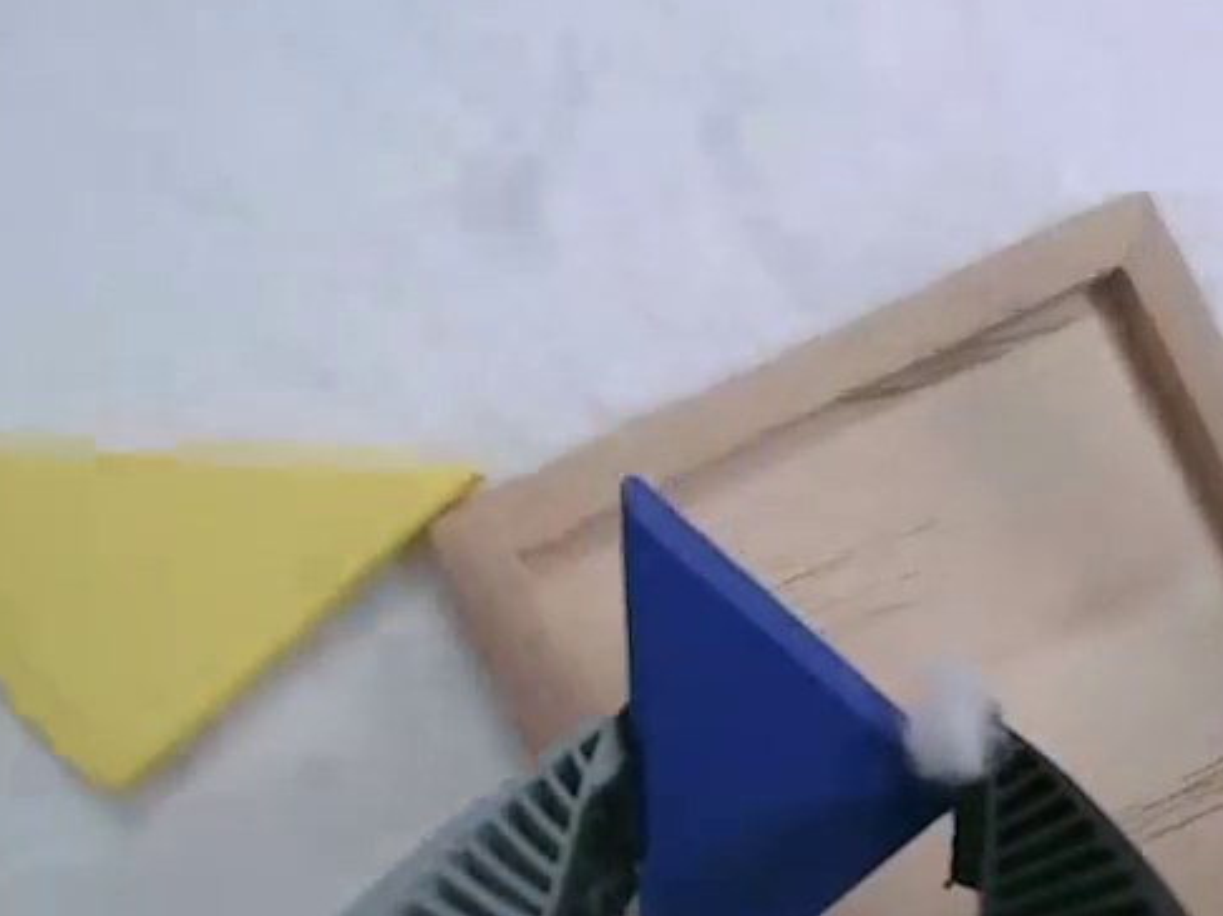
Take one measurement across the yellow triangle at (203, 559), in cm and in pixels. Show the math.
Physical span ≈ 4.1 cm
Edges: (197, 736), (207, 447)
Span in pixels = √((207 − 197)² + (736 − 447)²) = 289 px
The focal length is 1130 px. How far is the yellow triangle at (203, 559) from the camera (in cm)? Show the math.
Depth = focal length × physical span ÷ span in pixels = 1130 × 4.1 ÷ 289 = 16.0 cm
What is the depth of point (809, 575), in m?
0.177
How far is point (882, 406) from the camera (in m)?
0.181
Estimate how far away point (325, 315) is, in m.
0.177
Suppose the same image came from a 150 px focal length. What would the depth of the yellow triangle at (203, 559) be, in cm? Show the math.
Depth = focal length × physical span ÷ span in pixels = 150 × 4.1 ÷ 289 = 2.1 cm
